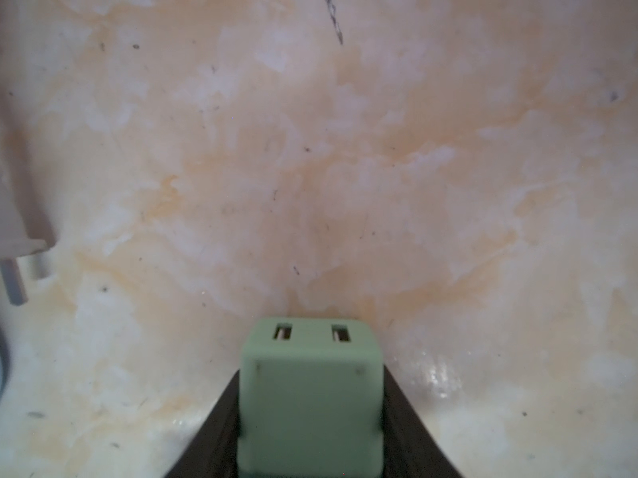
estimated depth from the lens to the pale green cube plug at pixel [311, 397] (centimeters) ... 7.2
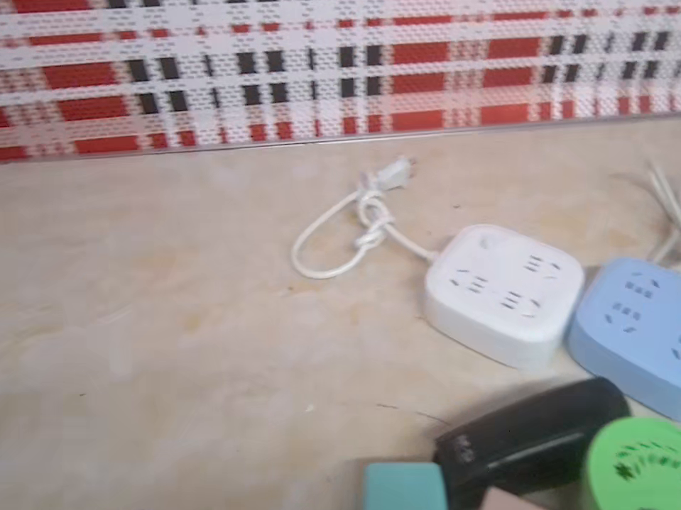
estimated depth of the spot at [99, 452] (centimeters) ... 28.6
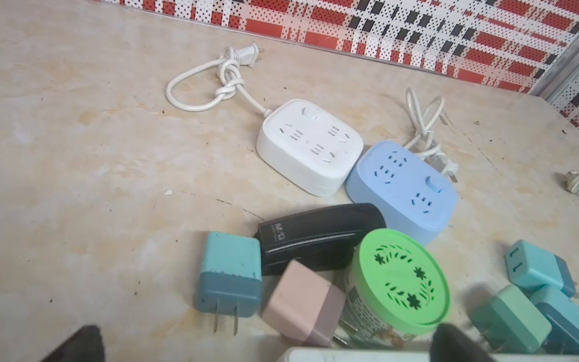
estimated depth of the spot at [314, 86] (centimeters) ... 47.8
